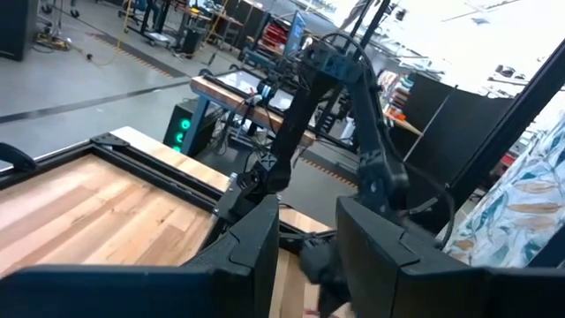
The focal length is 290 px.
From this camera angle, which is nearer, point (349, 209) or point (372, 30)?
point (349, 209)

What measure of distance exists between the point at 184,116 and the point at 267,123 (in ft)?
2.694

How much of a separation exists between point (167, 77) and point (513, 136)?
461.7 centimetres

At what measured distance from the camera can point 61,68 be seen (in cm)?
299.9

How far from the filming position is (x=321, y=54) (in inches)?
19.42

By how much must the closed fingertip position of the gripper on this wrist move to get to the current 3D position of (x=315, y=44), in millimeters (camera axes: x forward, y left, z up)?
(394, -45, 225)

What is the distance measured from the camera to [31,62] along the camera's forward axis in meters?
2.817

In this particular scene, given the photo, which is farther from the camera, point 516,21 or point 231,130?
point 516,21

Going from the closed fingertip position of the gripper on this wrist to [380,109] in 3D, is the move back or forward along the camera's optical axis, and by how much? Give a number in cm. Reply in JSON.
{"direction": "forward", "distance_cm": 34.2}

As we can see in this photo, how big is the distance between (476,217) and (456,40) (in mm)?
3546

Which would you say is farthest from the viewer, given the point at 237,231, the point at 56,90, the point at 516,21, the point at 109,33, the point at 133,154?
the point at 109,33

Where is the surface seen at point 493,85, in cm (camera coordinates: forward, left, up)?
(460.5, -339.9, 123.9)

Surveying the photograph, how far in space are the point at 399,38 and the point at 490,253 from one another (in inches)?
159.74

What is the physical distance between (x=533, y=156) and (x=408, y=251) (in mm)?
2731

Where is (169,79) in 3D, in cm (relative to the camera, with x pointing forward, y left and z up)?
(428.3, 173.2, 122.4)

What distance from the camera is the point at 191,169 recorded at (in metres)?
0.760

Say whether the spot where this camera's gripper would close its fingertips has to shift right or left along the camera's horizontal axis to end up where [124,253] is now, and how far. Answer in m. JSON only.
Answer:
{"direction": "left", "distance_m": 0.269}

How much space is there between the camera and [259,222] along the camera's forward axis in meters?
0.079

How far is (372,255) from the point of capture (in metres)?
0.072

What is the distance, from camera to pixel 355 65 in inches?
18.47

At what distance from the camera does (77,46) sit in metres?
3.734

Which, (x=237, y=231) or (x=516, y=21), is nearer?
(x=237, y=231)

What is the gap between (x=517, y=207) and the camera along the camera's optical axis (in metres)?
2.005

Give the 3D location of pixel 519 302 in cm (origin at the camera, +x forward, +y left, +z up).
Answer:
(3.6, -3.0, -1.8)

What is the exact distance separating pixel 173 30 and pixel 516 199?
19.781 ft

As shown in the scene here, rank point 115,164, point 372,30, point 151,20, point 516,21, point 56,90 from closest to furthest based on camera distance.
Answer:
point 115,164, point 372,30, point 56,90, point 516,21, point 151,20

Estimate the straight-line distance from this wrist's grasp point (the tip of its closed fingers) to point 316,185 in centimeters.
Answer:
327.1
